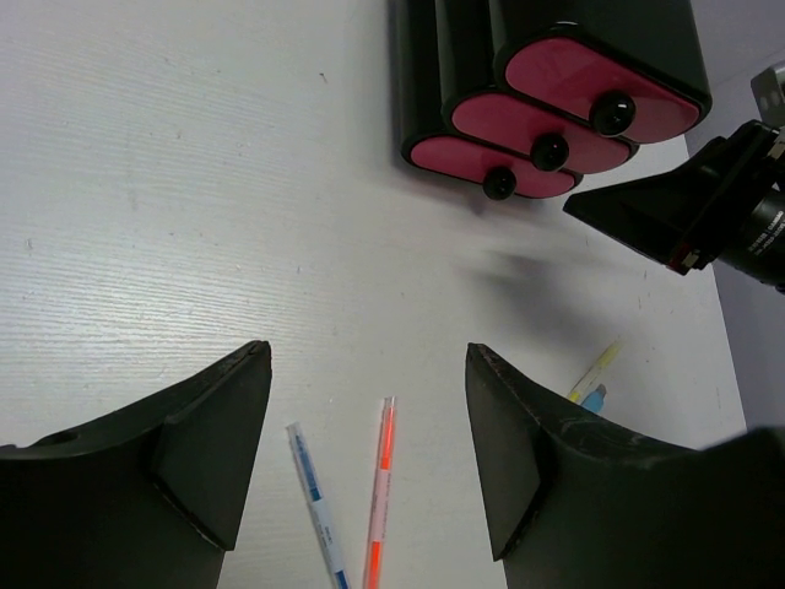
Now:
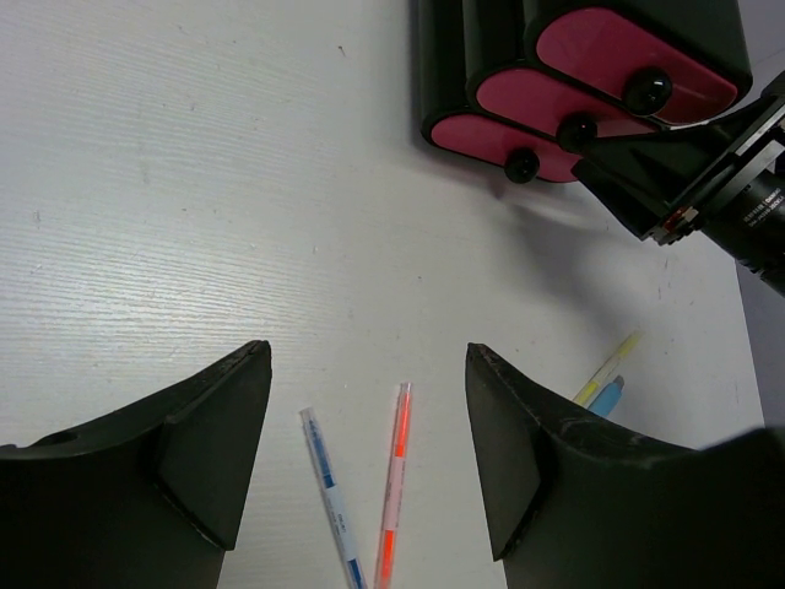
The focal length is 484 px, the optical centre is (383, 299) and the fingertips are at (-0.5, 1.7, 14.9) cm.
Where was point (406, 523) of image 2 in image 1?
[393, 534]
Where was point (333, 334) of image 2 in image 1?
[317, 351]
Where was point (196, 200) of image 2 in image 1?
[183, 224]
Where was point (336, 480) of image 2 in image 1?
[322, 494]
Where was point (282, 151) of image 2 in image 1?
[266, 175]
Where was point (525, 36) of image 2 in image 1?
[494, 63]
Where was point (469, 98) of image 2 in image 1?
[445, 122]
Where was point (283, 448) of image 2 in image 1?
[270, 463]
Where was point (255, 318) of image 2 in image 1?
[242, 337]
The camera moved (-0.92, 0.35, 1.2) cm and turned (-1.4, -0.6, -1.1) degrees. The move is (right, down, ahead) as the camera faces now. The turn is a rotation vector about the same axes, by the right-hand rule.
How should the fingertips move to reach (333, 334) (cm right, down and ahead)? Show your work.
In image 1: (317, 351)
Lens distortion: small, but there's too little parallax to triangulate reliably
Estimated depth ≈ 34.2 cm
Right of the camera = (x − centre x) × depth ÷ focal length = (333 − 383) × 34.2 ÷ 484 = -3.5 cm
Down from the camera = (y − centre y) × depth ÷ focal length = (334 − 299) × 34.2 ÷ 484 = 2.5 cm
From the fingertips = (right, down, depth) − fingertips = (-3.5, 2.5, 34.2) − (-0.5, 1.7, 14.9) = (-3.0, 0.8, 19.3) cm
Would closing now pinch that exact spot? no
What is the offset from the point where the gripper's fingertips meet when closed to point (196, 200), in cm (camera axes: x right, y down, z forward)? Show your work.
In image 1: (183, 224)
Lens distortion: small
Without the rotation = (183, 224) rotated by (1.4, 0.6, 1.1) degrees = (190, 208)
Shift in y = 208 − 200 = 8 px, too small to triangulate
Estimated depth ≈ 31.4 cm
Right of the camera = (x − centre x) × depth ÷ focal length = (196 − 383) × 31.4 ÷ 484 = -12.1 cm
Down from the camera = (y − centre y) × depth ÷ focal length = (200 − 299) × 31.4 ÷ 484 = -6.4 cm
From the fingertips = (right, down, depth) − fingertips = (-12.1, -6.4, 31.4) − (-0.5, 1.7, 14.9) = (-11.6, -8.1, 16.5) cm
Would closing now pinch that exact spot? no
